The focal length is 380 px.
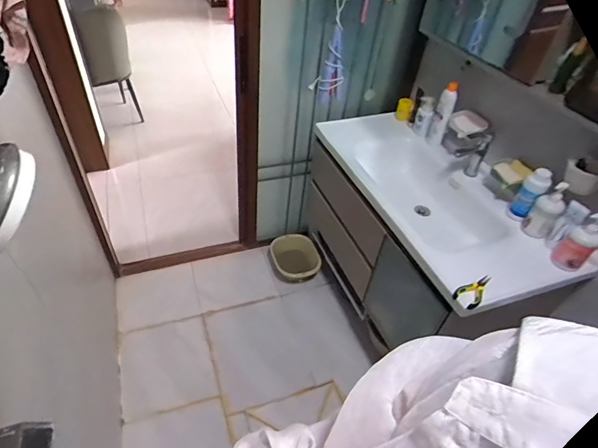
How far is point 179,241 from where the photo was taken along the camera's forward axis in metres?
2.52

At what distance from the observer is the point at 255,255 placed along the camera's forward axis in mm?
1947

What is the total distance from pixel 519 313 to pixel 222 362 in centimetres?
111.9

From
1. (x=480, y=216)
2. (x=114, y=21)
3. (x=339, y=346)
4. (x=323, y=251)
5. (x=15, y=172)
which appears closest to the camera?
(x=15, y=172)

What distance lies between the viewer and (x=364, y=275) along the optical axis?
154.8 cm

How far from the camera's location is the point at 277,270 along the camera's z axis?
75.89 inches

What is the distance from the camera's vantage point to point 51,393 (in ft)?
3.90

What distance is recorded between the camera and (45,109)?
1254 millimetres

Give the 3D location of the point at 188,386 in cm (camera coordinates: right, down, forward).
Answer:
(-46.3, 67.4, 154.8)

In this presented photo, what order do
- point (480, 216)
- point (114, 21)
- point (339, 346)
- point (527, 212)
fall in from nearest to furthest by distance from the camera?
point (527, 212) < point (480, 216) < point (339, 346) < point (114, 21)

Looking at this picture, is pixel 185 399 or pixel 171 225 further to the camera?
pixel 171 225

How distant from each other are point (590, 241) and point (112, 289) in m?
1.81

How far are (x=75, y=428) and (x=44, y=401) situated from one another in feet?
0.46

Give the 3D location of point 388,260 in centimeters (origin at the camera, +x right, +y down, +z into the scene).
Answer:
(30.3, 12.4, 132.3)

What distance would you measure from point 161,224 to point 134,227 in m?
0.17

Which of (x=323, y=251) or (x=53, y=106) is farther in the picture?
(x=323, y=251)

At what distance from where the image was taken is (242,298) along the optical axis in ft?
6.25

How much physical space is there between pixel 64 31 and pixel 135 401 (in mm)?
1895

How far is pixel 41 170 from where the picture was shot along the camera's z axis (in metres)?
1.34

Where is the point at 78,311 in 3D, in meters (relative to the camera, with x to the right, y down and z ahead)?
(-0.878, 0.348, 1.449)

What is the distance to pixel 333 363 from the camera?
1.66m

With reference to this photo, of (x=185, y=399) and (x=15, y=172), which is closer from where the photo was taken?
(x=15, y=172)

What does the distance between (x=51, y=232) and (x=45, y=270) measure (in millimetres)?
148
